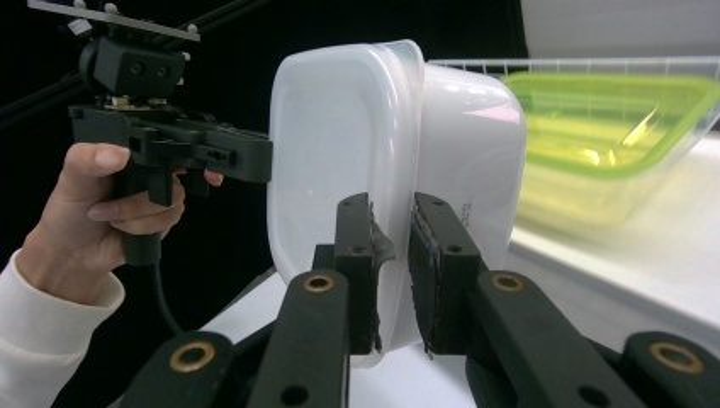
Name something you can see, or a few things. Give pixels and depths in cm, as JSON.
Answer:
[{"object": "container", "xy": [340, 145], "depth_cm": 14.5}]

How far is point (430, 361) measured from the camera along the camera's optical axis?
1.350 feet

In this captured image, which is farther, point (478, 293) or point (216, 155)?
point (216, 155)

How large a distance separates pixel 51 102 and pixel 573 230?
1.140 m

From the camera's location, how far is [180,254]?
1199 millimetres

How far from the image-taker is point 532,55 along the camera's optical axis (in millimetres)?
1674

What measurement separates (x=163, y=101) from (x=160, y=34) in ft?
0.142

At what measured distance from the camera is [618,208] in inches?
8.63

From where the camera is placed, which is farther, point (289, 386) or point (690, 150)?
point (690, 150)

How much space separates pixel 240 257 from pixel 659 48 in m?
1.647

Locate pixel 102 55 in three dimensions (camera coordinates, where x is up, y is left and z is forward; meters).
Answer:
(0.088, 0.153, 0.218)

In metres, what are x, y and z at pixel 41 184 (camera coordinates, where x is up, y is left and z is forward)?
(0.050, 0.829, 0.956)

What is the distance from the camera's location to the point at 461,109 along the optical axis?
0.437ft

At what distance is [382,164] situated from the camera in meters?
0.106

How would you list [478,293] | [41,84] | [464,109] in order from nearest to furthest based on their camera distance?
[478,293] → [464,109] → [41,84]

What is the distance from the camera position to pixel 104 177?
0.739ft

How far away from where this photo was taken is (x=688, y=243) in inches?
7.84

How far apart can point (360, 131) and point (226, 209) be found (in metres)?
1.184
